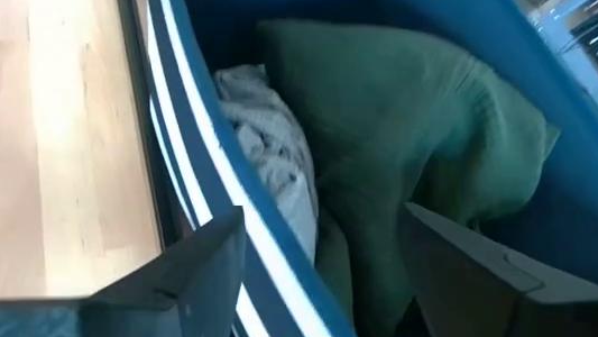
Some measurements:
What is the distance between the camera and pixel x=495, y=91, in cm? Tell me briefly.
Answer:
The camera is separated from pixel x=495, y=91 by 28.2 cm.
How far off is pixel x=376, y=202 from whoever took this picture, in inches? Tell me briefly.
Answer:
In this image, the depth of pixel x=376, y=202 is roughly 11.6 in.
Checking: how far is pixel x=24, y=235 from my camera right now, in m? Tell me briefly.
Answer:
The estimated depth of pixel x=24, y=235 from the camera is 0.316 m.
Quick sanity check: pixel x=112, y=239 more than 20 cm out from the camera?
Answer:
yes
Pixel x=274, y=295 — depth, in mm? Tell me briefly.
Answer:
The camera sees pixel x=274, y=295 at a depth of 144 mm.
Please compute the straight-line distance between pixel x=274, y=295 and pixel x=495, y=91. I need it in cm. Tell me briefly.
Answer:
The estimated distance from pixel x=495, y=91 to pixel x=274, y=295 is 23.8 cm.
